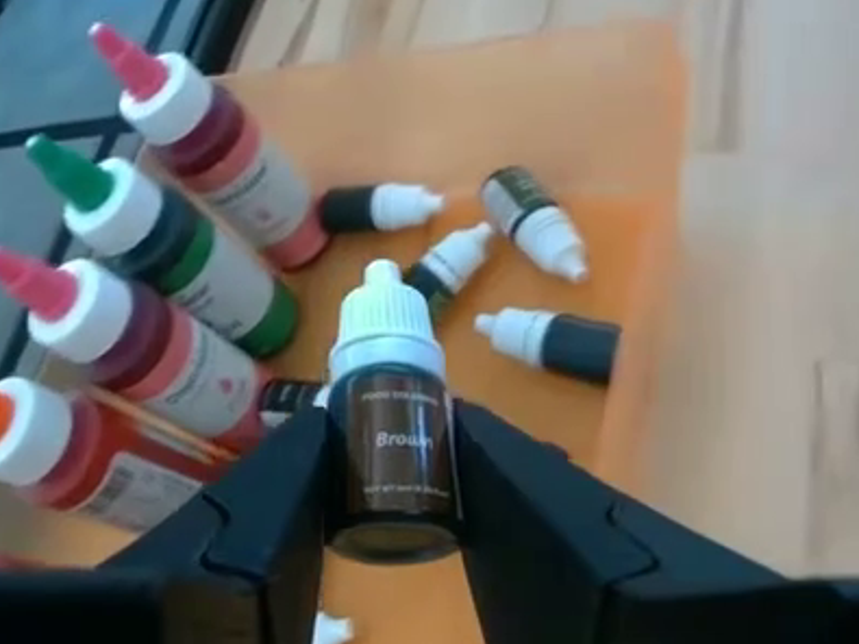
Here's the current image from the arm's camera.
Prompt: How long is the small dark food coloring vial at pixel x=399, y=514? No need to be exact. Use a full sentence.
Response: From one end to the other, the small dark food coloring vial at pixel x=399, y=514 is roughly 5cm.

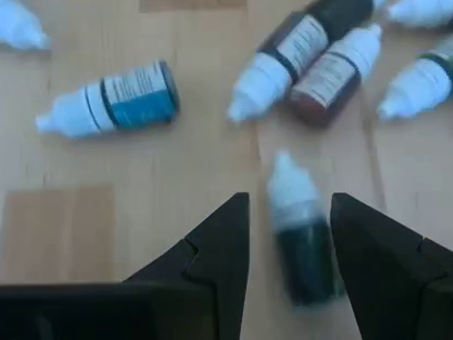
Prompt: How long is the white cap at pixel x=422, y=86? No need to be exact. Use a full sentence.
Response: From one end to the other, the white cap at pixel x=422, y=86 is roughly 3cm.

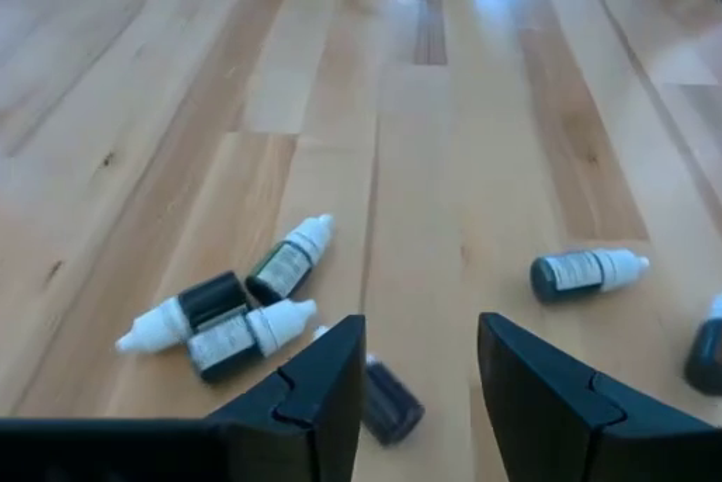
Prompt: How long is the small vial at pixel x=572, y=274? No need to be exact. Use a full sentence.
Response: From one end to the other, the small vial at pixel x=572, y=274 is roughly 5cm.

